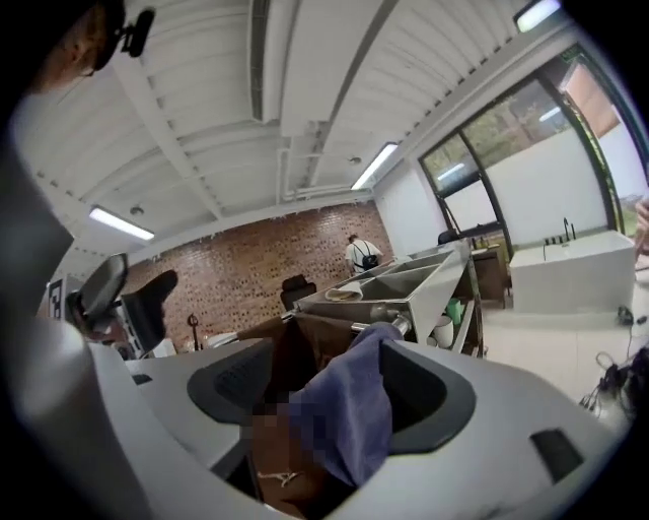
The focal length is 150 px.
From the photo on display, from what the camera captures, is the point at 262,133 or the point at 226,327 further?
the point at 226,327

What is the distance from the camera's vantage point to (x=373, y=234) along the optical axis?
11.704ft

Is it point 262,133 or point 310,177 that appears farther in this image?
point 310,177

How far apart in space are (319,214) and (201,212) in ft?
7.878

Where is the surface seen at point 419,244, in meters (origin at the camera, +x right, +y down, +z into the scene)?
(1.980, -0.370, 2.936)

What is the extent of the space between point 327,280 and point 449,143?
3437 millimetres

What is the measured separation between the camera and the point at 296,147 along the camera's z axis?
1.880 m

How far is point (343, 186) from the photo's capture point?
2.885 meters

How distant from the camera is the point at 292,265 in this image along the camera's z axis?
2.927 metres

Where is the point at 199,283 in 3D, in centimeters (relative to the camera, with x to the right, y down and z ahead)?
(-232.8, 40.7, 234.3)

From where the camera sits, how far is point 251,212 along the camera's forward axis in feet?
9.162

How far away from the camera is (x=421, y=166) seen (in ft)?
8.023

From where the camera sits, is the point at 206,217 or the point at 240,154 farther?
the point at 206,217

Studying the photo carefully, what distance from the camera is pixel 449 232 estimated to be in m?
1.685

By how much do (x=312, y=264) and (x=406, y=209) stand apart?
228.7 cm

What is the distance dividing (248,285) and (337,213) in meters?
2.374

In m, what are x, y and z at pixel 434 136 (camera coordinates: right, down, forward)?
(1.881, -2.162, 1.868)

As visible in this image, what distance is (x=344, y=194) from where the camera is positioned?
3.368 metres

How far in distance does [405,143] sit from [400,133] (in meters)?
0.270

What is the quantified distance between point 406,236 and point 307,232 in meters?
2.176

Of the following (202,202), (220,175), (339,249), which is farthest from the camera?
(339,249)

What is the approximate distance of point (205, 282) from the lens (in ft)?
7.827

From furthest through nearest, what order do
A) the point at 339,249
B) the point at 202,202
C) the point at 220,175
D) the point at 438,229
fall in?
the point at 339,249 > the point at 438,229 > the point at 202,202 > the point at 220,175
